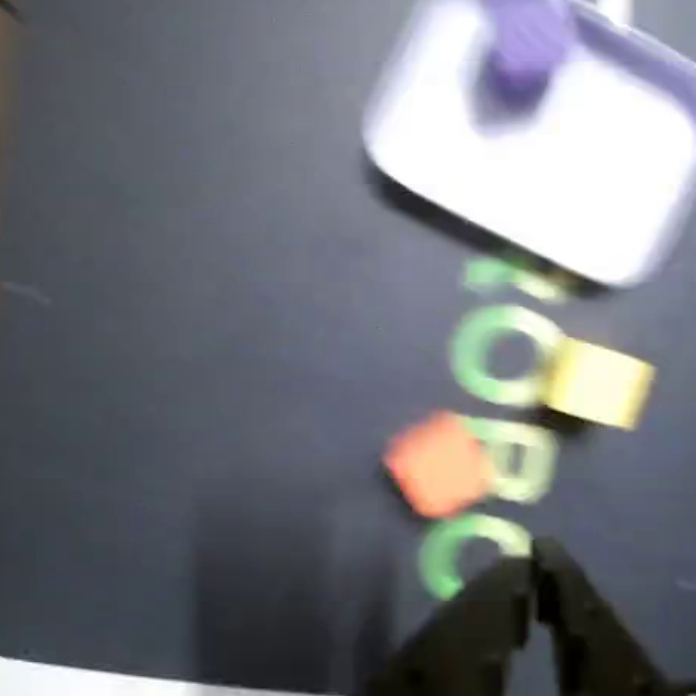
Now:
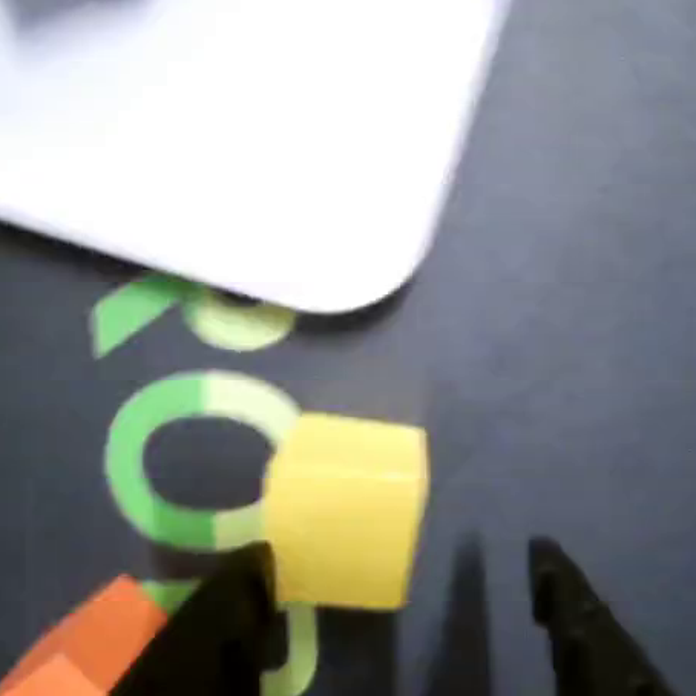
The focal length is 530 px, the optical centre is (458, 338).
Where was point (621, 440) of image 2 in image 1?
[672, 423]
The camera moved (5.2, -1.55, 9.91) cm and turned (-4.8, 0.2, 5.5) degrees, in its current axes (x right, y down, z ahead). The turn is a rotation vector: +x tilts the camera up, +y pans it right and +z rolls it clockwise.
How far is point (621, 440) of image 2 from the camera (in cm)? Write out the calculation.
In image 1: (672, 423)
Lens distortion: small
Corrected for the turn = (672, 423) rotated by (4.8, -0.2, -5.5) degrees = (673, 357)
Parallax in y = 357 − 440 = -83 px
Pixels from centre = 357 − 338 = 19 px
Depth = (focal length × move down − pixels from centre × move ahead) ÷ parallax = (530 × (-1.55) − 19 × 9.91) ÷ (-83) = (-821.5 − 188.29) ÷ (-83) = -1009.79 ÷ (-83) = 12.2 cm
